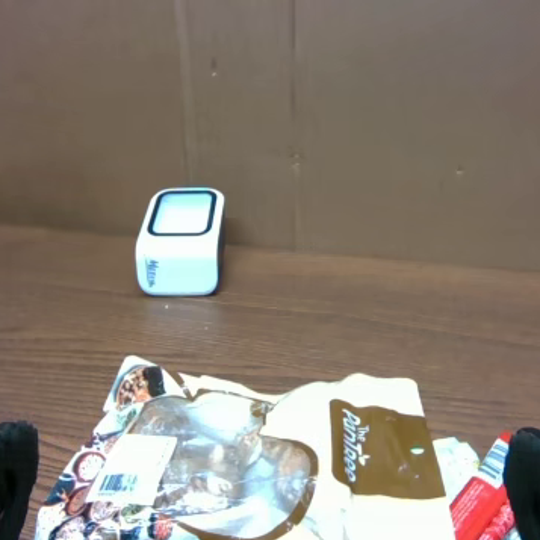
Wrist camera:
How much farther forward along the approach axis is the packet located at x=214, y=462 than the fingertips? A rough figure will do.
6 in
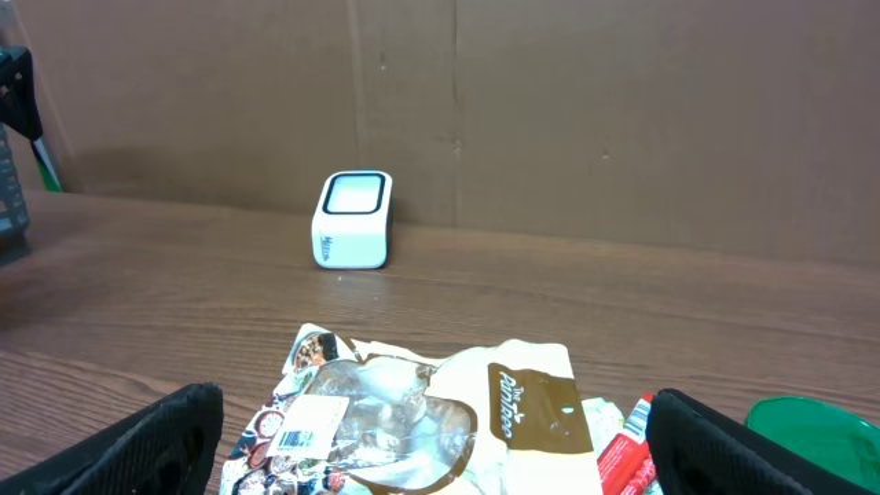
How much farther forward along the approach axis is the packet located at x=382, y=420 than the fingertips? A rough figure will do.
6 in
